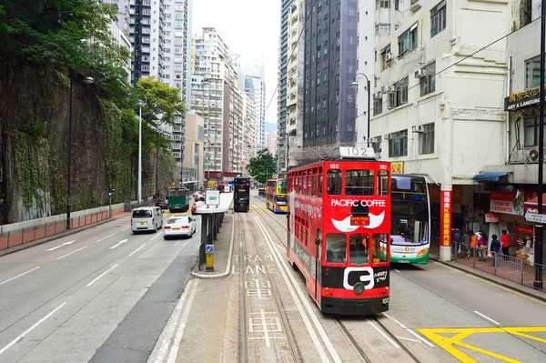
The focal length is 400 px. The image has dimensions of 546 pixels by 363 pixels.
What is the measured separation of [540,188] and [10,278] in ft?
64.0

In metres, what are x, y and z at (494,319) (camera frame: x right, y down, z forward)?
(5.99, 3.74, 10.92)

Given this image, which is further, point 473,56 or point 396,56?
point 396,56

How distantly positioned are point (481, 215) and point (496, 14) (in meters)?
10.6

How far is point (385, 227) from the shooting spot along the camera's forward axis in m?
10.2

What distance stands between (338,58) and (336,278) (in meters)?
59.7

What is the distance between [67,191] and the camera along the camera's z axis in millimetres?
33812

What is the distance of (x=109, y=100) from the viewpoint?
157 ft

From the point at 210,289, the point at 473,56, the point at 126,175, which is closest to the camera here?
the point at 210,289

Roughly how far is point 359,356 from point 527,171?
13943 mm

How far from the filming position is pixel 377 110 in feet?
100

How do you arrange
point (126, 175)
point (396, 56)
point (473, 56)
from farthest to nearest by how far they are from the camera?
point (126, 175) > point (396, 56) > point (473, 56)

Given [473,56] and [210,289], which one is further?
[473,56]

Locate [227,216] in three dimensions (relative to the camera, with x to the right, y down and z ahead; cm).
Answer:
(-493, 379, 4428)

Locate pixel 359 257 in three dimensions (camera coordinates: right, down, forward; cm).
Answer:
(216, 190, 1005)

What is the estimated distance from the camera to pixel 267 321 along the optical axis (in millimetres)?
10266

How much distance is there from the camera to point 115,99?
159 ft

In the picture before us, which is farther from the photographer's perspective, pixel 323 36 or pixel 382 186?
pixel 323 36

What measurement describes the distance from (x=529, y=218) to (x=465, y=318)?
18.7 ft

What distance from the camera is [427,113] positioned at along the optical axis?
22.5 m

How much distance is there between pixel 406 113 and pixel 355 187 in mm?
17138

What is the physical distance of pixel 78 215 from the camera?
37844mm

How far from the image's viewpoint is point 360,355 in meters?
8.20
